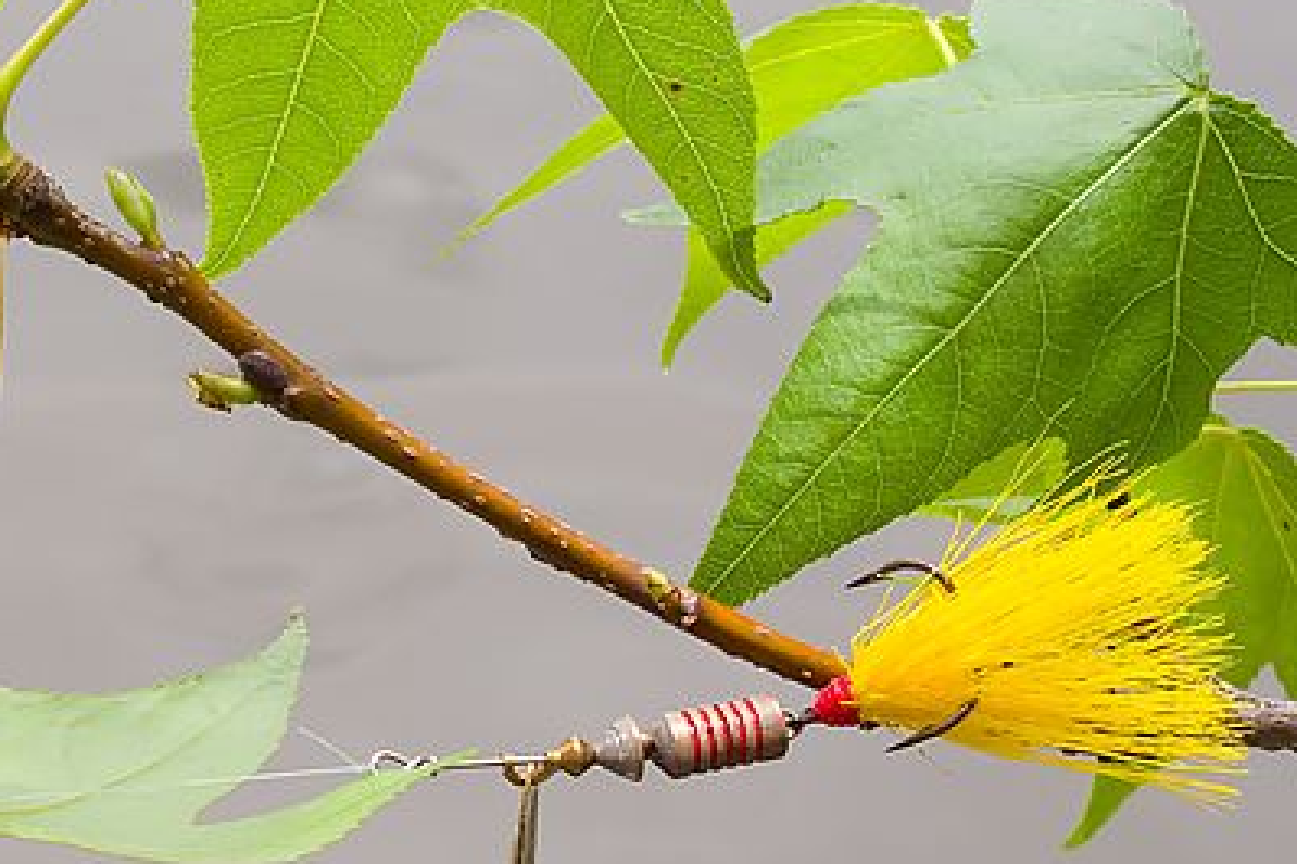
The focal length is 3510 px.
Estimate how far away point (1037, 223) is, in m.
0.388
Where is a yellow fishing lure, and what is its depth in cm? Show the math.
Position in the image: (1063, 643)
Opposite edges: (858, 637), (1230, 650)
Size in pixels = sqrt((1230 - 858)^2 + (650 - 637)^2) = 372 px
Actual size: about 4.0 cm
Distance from the camera = focal length * actual size / size in pixels = 3510 * 4.0 / 372 = 37.7 cm
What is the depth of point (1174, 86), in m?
0.398
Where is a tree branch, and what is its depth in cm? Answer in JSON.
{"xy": [558, 536], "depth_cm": 36.5}
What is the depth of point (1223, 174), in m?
0.395
